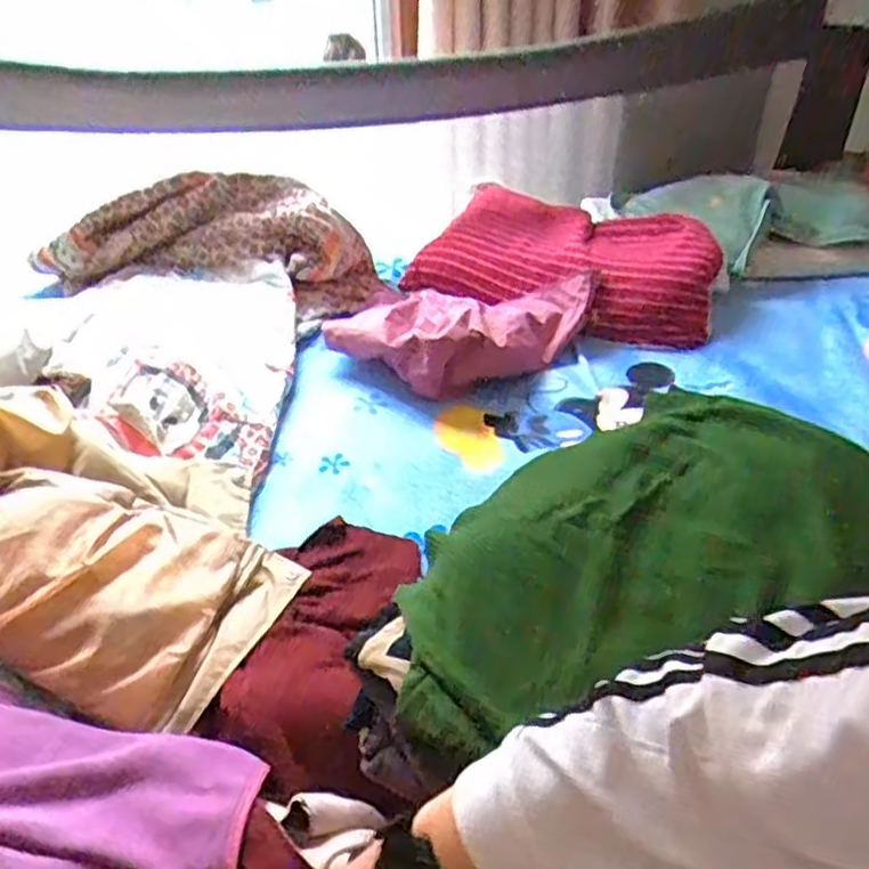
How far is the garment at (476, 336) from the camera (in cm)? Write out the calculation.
Opposite edges: (322, 334), (590, 305)
True span ~ 38.2 cm
Apparent span = sqrt((590 - 322)**2 + (334 - 305)**2) = 270 px
Focal length ~ 780 px
Depth = focal length * true span / apparent span = 780 * 38.2 / 270 = 110.4 cm
